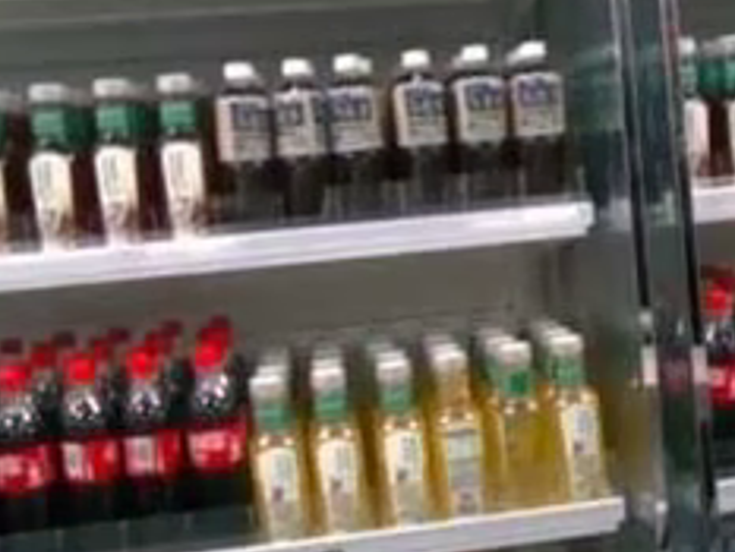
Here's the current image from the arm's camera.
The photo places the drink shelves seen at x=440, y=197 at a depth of 129 centimeters.
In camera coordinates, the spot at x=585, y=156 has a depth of 127 centimeters.
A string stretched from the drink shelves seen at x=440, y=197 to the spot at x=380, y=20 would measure 34 centimeters.
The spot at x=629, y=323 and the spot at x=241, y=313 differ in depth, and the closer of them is the spot at x=629, y=323.
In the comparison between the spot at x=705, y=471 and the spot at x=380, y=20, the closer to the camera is the spot at x=705, y=471.
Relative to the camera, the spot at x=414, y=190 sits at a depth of 129 centimeters.
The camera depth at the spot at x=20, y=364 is 127 centimeters.
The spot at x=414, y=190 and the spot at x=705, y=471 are 49 centimeters apart.
